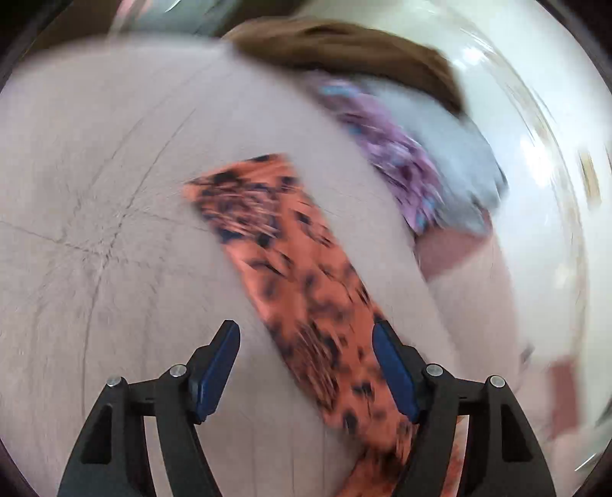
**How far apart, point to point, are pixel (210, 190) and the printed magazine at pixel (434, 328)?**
No printed magazine in view, so I can't say.

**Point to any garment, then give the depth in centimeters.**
(298, 275), 18.6 centimetres

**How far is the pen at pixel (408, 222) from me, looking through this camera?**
The camera can't see the pen from here.

